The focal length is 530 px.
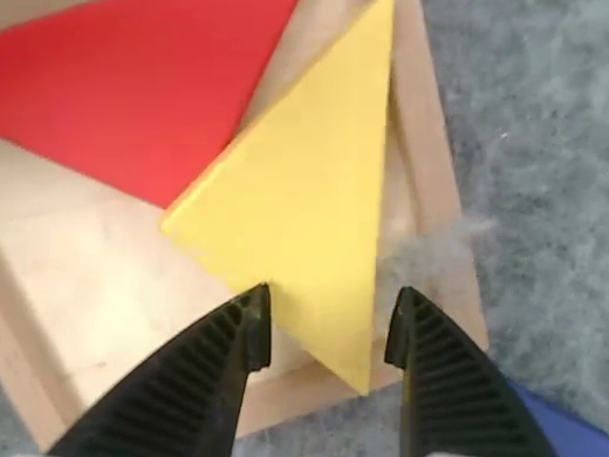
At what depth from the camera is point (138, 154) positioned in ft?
0.375

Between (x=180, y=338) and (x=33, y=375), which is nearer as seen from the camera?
(x=180, y=338)

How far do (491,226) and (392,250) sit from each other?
0.027 metres

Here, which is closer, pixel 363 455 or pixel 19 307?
pixel 19 307

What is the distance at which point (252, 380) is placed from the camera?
0.144 m

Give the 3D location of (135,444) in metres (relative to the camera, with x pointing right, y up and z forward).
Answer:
(-0.025, -0.032, 0.080)

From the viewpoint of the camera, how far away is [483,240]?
14.3cm

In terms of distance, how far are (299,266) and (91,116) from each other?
55 millimetres

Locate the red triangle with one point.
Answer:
(125, 90)

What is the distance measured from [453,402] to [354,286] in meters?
0.041

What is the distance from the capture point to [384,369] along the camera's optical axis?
0.464 ft

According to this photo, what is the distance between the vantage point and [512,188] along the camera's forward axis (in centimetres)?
13.9

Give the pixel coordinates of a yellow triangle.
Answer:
[301, 184]

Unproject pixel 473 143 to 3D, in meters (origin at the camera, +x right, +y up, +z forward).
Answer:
(0.043, 0.022, 0.134)

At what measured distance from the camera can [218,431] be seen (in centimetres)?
9.2

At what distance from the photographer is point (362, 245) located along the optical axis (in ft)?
0.398

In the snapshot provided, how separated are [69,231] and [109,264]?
0.012 meters

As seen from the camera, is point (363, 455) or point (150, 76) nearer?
point (150, 76)

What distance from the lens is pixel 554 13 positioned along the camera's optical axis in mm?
125
